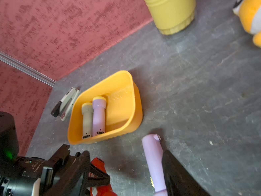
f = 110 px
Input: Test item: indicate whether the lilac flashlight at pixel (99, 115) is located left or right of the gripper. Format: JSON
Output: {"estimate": "left"}
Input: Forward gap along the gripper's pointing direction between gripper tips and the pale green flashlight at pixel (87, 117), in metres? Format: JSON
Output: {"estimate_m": 0.24}
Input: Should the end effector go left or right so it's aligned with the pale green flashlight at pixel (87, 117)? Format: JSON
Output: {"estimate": "left"}
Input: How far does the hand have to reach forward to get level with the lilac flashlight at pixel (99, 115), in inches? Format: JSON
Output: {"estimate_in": 9}
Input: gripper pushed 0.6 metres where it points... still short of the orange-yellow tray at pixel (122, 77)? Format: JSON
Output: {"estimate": false}
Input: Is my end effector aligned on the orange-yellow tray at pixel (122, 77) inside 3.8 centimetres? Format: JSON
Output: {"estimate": true}
